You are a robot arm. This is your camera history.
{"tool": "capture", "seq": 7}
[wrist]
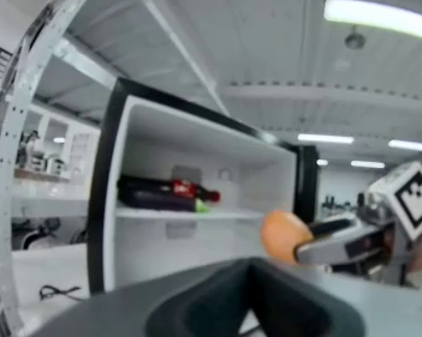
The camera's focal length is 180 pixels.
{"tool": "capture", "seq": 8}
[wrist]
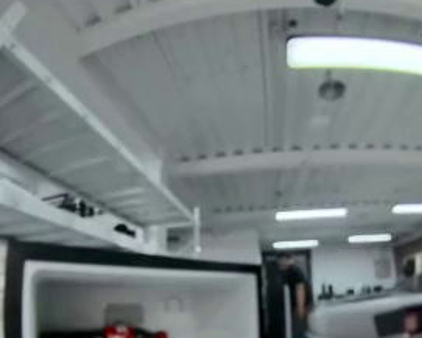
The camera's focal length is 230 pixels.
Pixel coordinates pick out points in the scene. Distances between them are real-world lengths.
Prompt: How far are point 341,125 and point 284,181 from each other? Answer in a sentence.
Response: The estimated distance from point 284,181 to point 341,125 is 54.1 inches.

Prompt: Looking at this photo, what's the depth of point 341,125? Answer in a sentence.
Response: The distance from the camera to point 341,125 is 97.8 inches.

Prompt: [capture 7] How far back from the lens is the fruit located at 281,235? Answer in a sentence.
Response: Looking through the camera, the fruit located at 281,235 is about 8.0 inches away.

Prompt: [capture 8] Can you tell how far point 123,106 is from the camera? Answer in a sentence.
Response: Measured from the camera, point 123,106 is 84.6 inches away.

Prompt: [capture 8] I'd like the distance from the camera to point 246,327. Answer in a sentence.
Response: Looking through the camera, point 246,327 is about 14.5 inches away.

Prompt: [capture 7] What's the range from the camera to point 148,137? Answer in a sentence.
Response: From the lens, point 148,137 is about 15.5 inches away.

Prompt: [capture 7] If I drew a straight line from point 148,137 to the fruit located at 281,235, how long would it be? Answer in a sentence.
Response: The vector from point 148,137 to the fruit located at 281,235 has a length of 13.0 inches.

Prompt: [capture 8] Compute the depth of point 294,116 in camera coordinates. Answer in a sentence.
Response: The distance between the lens and point 294,116 is 95.8 inches.

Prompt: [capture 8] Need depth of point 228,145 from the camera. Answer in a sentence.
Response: The photo places point 228,145 at a depth of 114.8 inches.

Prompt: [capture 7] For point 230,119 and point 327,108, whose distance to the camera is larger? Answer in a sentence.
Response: Between point 327,108 and point 230,119, the one that lies farther from the camera is point 327,108.

